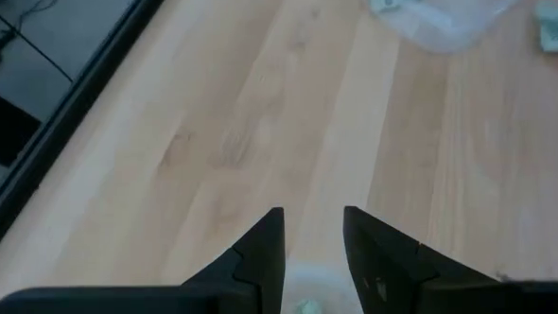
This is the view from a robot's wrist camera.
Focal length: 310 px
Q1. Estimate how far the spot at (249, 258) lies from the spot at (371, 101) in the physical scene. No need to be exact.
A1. 24 centimeters

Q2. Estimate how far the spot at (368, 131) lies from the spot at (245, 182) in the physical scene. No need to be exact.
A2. 11 centimeters

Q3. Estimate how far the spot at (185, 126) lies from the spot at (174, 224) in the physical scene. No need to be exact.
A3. 10 centimeters

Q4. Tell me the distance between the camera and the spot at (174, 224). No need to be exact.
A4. 25 centimeters

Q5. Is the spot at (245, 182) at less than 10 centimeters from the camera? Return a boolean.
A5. False

